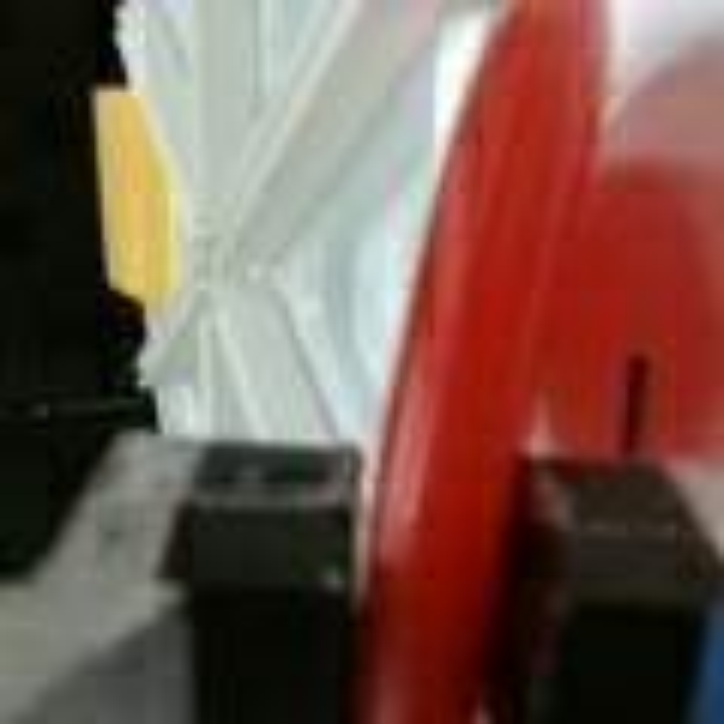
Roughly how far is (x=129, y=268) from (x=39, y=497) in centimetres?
43.5

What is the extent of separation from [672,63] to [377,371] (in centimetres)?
8.4

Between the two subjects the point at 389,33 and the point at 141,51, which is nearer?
the point at 389,33

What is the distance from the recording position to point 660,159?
0.070 m

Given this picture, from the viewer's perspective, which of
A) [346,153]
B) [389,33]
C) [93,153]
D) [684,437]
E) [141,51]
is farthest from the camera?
[93,153]

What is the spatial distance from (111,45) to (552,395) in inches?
21.50

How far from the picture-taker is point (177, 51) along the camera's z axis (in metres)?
0.211

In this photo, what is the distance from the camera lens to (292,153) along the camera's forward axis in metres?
0.124

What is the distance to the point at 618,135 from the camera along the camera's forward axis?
7.6cm

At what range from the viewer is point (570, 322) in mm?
81

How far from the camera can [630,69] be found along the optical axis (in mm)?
77

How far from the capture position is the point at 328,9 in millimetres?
101

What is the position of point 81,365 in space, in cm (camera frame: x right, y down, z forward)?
(-21.2, -1.8, 62.9)

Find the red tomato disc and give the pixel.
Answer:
[485,346]

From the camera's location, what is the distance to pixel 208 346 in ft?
0.576

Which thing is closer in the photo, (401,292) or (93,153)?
(401,292)

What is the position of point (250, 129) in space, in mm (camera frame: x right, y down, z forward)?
(-25, -47, 166)

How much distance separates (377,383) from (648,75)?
82 mm
